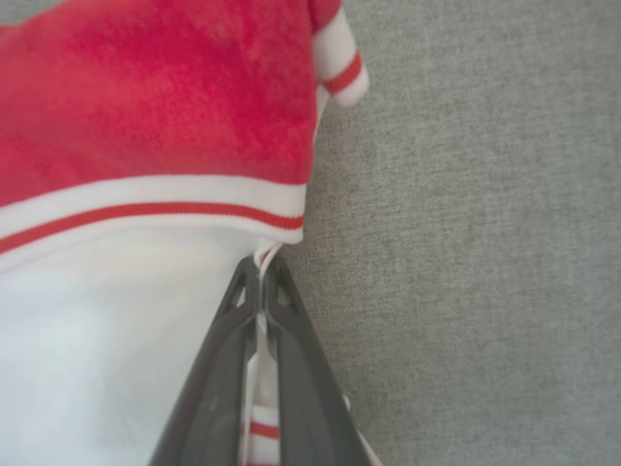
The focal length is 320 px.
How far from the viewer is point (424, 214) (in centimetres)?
9.6

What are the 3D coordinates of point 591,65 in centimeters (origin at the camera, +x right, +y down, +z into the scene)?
(8.3, -5.0, 9.9)

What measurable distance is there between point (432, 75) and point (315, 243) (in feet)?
0.20

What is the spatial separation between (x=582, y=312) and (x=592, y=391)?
0.03 metres

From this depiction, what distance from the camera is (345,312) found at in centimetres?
9.8

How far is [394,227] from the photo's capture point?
0.10m

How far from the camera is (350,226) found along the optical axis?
95 millimetres

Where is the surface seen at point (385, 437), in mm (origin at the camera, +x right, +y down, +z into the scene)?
(24, 66, 104)

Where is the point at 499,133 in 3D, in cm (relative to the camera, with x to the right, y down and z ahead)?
(5.4, -2.9, 9.7)

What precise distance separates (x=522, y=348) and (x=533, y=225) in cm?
3.7

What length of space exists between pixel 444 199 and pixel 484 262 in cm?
2.2

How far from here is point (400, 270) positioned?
0.10 metres

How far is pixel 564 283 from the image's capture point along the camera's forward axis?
100mm

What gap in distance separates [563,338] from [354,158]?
0.273 feet

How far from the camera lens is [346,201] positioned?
9.4cm

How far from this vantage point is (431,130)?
3.77 inches

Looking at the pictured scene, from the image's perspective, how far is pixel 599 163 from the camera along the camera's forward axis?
99mm

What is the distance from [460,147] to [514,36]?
3.7 centimetres
